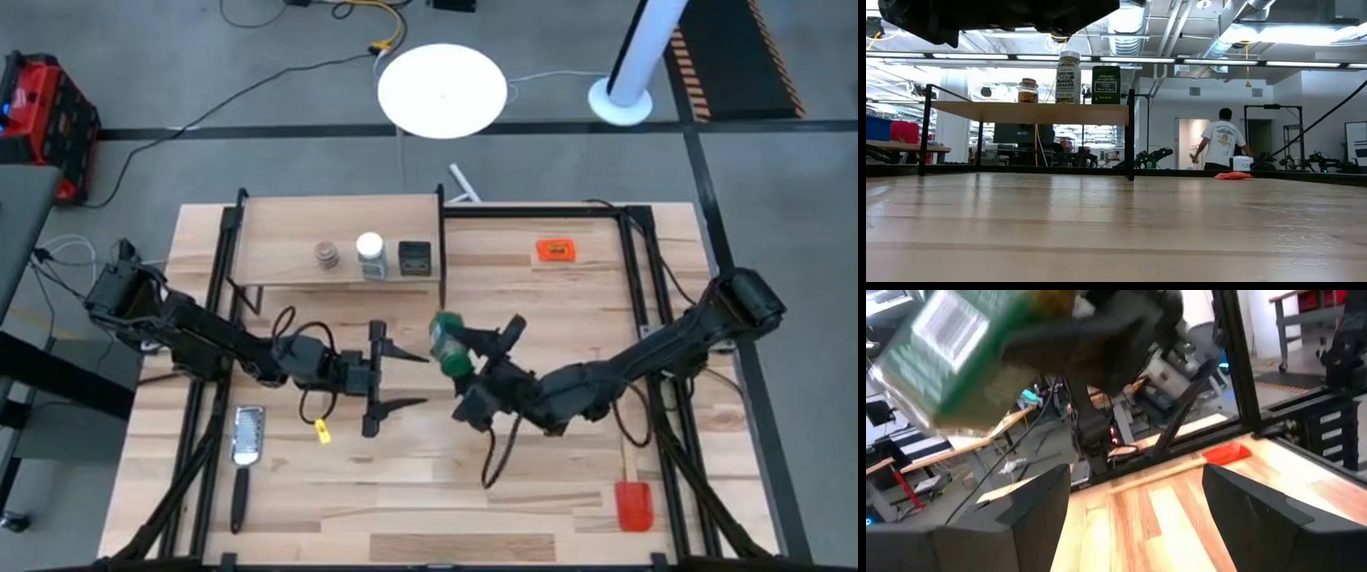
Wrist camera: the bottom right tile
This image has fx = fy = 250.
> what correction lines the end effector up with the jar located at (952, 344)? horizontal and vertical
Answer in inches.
3.0 to the left, then 2.1 up
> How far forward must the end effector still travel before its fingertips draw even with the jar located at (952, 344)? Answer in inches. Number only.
0.4
